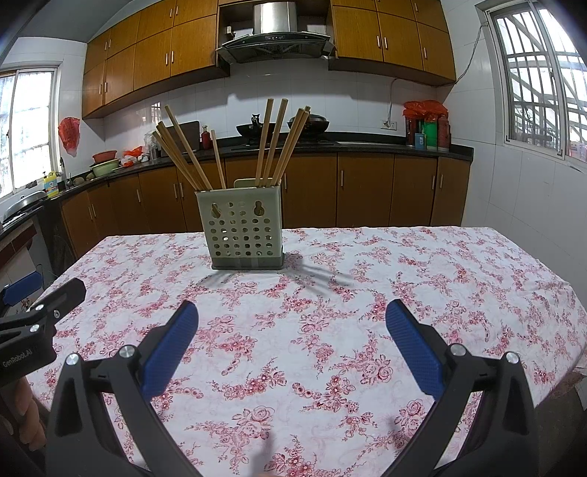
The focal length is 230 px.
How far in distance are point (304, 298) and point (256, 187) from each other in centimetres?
17.3

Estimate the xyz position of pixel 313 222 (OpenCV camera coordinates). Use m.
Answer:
(0.143, -0.115, 1.621)

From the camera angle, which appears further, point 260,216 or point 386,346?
point 260,216

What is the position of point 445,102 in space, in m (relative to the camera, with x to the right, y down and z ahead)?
(1.449, -1.298, 1.518)

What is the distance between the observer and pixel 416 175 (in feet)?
4.776

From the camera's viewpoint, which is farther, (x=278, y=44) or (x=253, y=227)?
(x=278, y=44)

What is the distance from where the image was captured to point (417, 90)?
1626 mm

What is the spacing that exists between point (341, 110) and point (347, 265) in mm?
1844

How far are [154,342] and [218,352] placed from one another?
18.4cm

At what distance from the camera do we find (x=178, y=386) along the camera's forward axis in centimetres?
17.9

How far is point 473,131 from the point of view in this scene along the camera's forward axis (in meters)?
1.252

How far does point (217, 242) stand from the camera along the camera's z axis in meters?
0.367

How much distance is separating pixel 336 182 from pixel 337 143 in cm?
38.5

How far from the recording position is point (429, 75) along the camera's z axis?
4.345ft

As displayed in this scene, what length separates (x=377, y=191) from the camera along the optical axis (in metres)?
1.519

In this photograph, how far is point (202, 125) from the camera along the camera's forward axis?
1811 millimetres

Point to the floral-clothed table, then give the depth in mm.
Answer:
(442, 276), 336 mm

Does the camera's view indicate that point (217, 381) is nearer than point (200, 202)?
Yes
